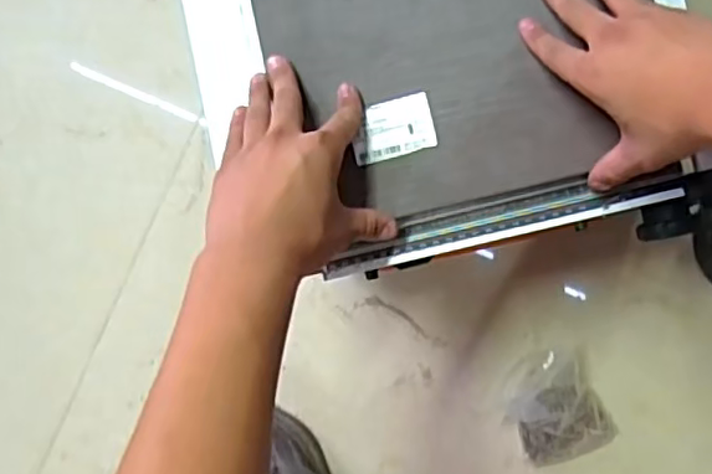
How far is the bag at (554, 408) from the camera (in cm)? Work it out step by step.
Opposite edges: (529, 357), (577, 457)
True size ≈ 11.9 cm
Apparent size = √((577 - 529)² + (457 - 357)²) = 111 px
Focal length ≈ 730 px
Distance = focal length · true size / apparent size = 730 · 11.9 / 111 = 78.3 cm
